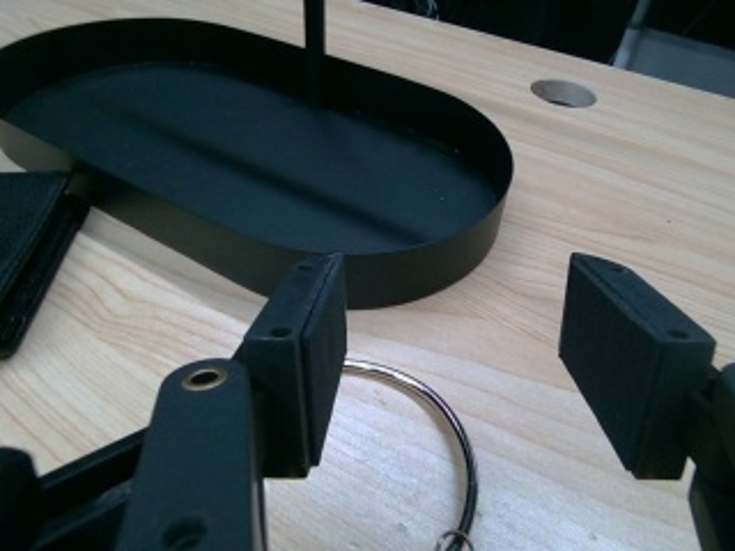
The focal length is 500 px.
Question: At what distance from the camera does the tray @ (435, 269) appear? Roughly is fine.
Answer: Around 8 inches

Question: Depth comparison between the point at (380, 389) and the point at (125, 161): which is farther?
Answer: The point at (125, 161)

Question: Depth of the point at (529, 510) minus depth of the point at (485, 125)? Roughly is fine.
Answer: Around -4 inches

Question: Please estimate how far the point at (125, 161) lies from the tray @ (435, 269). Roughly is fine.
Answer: Around 7 inches

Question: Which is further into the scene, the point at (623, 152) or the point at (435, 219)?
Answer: The point at (623, 152)

